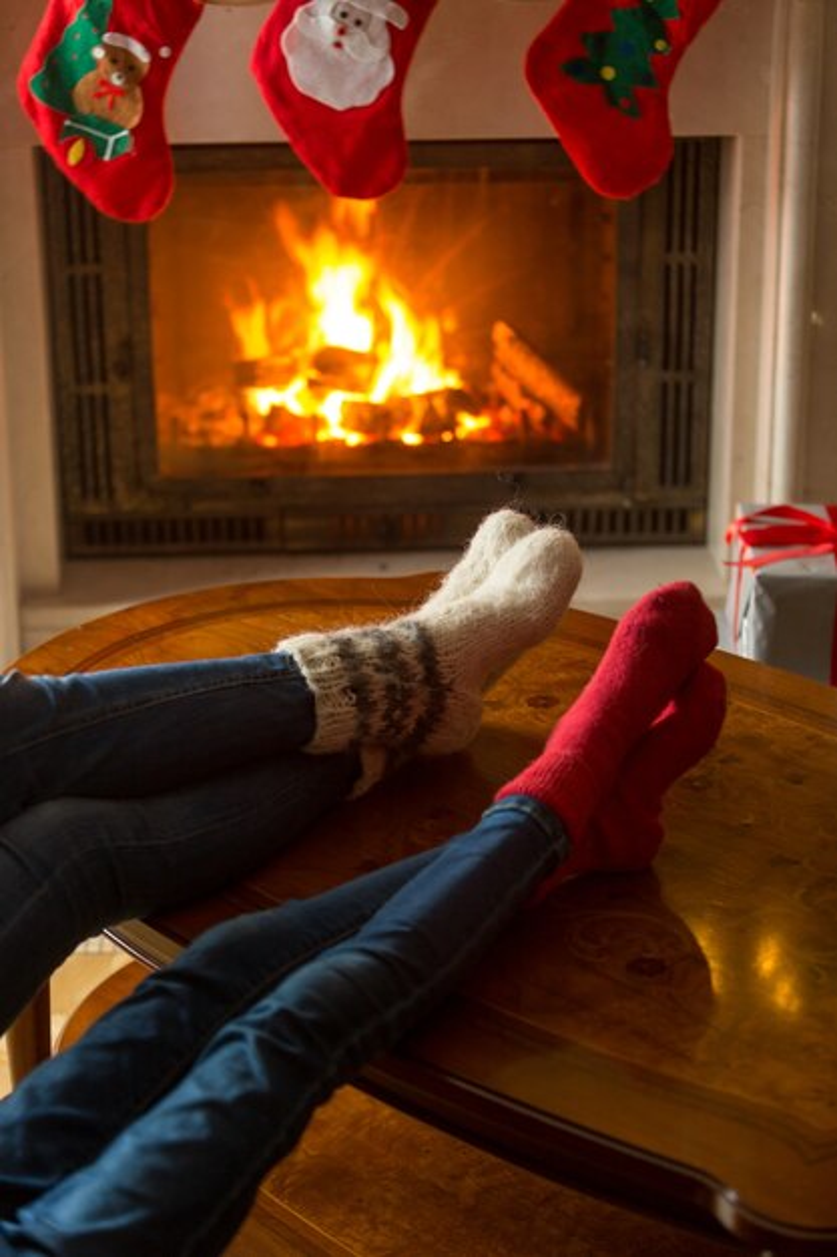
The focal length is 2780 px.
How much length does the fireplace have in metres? about 0.80 metres
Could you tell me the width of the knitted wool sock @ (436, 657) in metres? about 0.11 metres
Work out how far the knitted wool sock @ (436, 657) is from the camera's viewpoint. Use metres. about 2.33 metres
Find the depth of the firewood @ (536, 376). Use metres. about 3.44 metres
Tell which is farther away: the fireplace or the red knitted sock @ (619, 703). the fireplace
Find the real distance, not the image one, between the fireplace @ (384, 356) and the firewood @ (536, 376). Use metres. about 0.19 metres
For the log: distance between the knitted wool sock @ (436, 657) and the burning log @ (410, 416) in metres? about 1.15 metres
